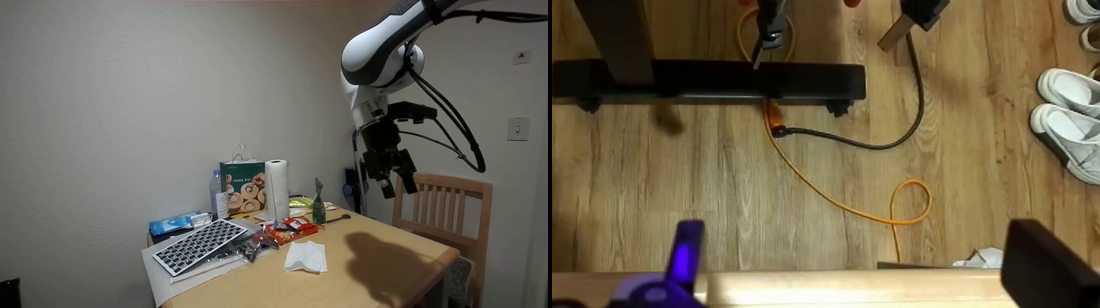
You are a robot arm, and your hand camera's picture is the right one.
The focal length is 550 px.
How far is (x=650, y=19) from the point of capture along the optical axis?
123.4 centimetres

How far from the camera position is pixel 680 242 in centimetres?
13.8

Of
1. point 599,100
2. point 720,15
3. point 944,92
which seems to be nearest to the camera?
point 599,100

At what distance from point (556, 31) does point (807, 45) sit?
0.576 metres

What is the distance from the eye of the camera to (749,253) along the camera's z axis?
1.225m

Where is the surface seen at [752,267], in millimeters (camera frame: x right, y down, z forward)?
(-167, 255, 1222)

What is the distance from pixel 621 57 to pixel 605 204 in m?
0.416

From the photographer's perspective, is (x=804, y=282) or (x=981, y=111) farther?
(x=981, y=111)

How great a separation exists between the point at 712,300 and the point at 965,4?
3.908 ft

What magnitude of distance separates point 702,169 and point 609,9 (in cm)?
60.2

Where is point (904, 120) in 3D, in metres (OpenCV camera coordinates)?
(0.182, -0.077, 1.356)

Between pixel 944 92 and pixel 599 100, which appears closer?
pixel 599 100

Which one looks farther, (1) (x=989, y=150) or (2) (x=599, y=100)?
(1) (x=989, y=150)

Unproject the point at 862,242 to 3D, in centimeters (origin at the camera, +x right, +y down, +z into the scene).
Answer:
(8.2, 20.5, 128.7)

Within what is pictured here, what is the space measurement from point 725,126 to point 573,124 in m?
0.340

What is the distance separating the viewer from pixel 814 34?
134.1 cm

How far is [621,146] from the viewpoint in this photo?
1.196 meters

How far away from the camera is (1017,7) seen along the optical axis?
57.91 inches

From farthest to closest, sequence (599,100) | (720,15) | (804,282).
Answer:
(720,15) → (599,100) → (804,282)

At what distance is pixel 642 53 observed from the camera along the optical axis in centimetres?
86.6

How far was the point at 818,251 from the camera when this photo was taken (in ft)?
4.136

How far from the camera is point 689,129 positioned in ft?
4.060

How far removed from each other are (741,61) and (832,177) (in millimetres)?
339
